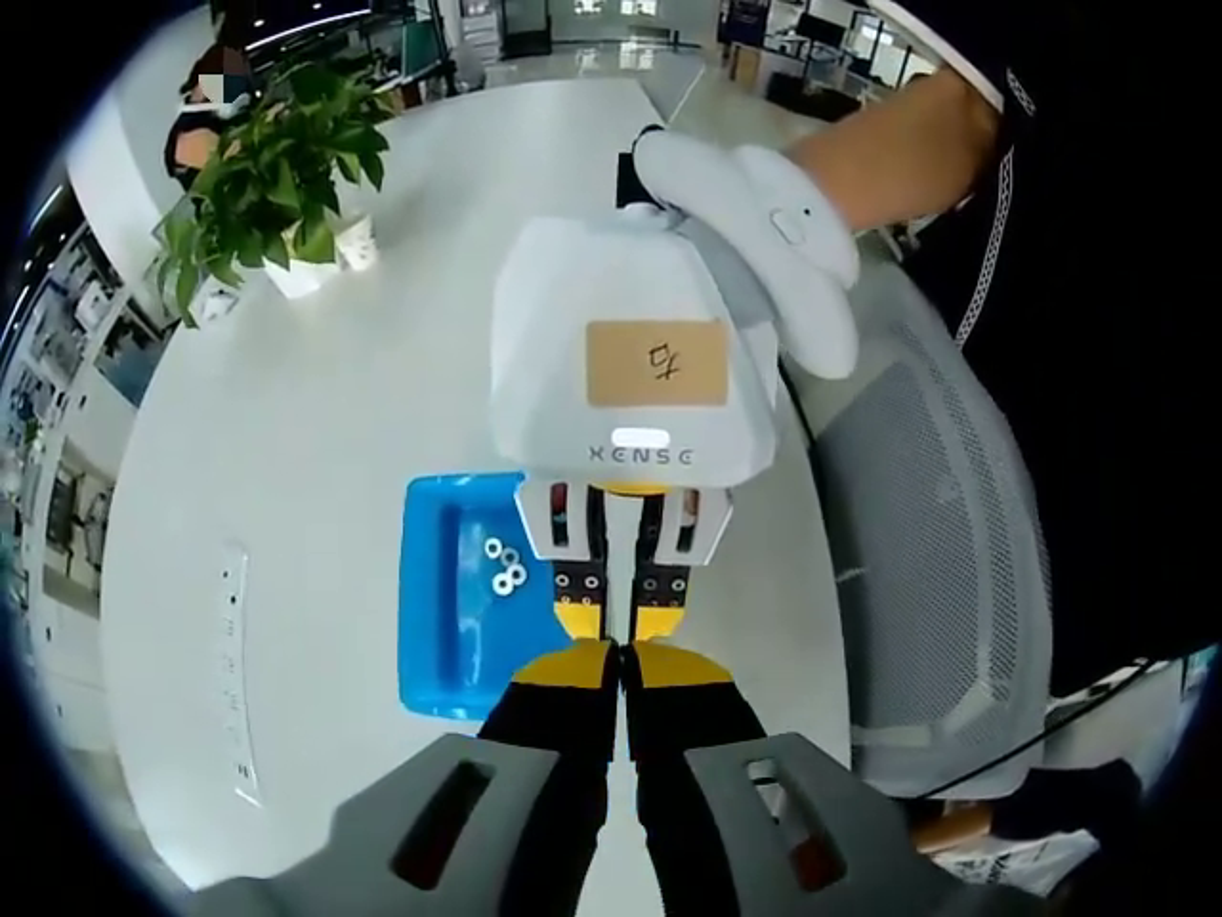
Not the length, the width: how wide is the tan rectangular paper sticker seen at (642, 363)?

roughly 0.015 metres

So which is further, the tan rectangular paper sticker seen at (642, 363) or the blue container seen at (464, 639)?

the blue container

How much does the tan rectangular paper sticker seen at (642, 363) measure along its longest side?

roughly 0.024 metres

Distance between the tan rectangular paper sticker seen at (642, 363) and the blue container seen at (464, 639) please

roughly 0.278 metres

